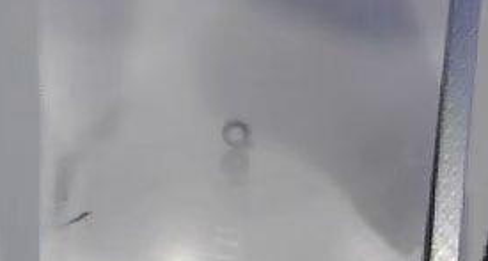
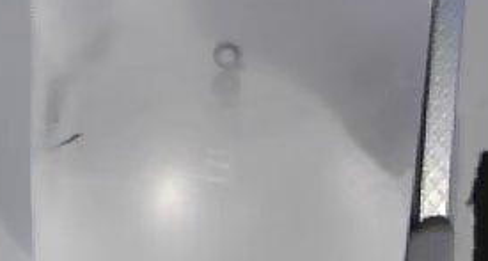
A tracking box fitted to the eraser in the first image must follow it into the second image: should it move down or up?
up

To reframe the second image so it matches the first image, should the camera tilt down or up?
up

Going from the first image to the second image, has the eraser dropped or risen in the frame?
risen

